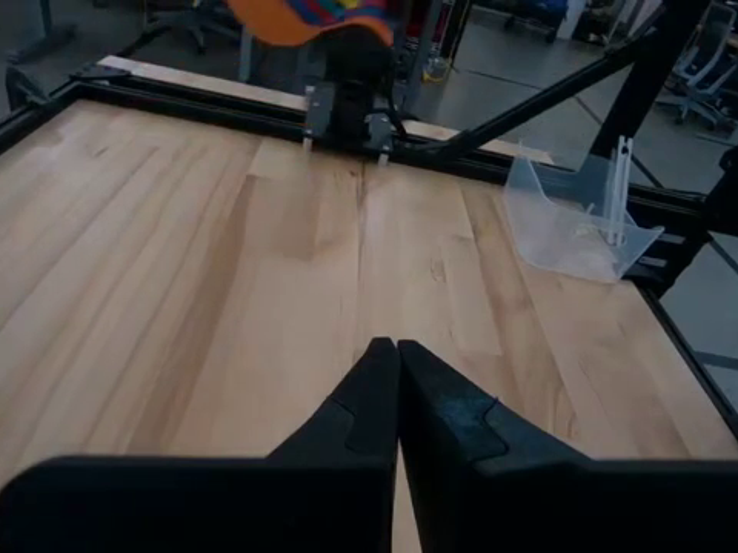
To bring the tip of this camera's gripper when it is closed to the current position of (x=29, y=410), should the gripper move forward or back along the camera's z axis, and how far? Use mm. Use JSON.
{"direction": "forward", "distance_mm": 196}

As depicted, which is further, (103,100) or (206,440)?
(103,100)

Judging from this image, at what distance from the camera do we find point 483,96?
12.241ft

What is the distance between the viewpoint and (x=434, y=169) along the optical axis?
2.366 ft

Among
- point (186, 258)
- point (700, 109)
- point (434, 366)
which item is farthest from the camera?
point (700, 109)

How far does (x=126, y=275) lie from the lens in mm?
417

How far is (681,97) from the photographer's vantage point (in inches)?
179.97

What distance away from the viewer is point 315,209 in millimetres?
569

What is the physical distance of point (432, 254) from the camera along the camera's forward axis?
1.802 feet

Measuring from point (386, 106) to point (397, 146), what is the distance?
0.064 meters

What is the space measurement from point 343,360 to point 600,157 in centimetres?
51.5

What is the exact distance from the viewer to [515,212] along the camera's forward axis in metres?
0.621

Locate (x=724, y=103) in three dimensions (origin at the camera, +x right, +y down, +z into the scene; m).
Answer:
(3.043, -1.479, 4.282)

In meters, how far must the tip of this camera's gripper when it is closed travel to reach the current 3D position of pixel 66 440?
0.280

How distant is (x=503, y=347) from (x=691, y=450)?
16.9 cm

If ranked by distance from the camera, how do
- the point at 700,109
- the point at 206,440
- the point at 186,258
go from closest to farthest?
the point at 206,440
the point at 186,258
the point at 700,109

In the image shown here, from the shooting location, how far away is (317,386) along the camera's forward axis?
1.225ft

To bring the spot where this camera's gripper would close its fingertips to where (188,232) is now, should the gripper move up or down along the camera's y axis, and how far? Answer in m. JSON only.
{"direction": "up", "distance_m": 0.063}

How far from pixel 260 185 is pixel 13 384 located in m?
0.339

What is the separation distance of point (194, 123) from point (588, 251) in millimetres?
526

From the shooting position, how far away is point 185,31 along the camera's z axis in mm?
3780

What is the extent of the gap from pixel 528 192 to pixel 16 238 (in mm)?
522

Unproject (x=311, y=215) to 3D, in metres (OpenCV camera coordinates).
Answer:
(-0.064, -0.068, 0.555)

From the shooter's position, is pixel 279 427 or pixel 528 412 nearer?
pixel 279 427

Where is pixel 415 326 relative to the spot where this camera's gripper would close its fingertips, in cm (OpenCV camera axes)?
(3.4, 2.5, 34.0)

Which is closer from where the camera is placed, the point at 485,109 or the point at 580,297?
the point at 580,297

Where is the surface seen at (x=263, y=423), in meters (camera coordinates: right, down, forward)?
(-0.072, 0.100, 0.338)
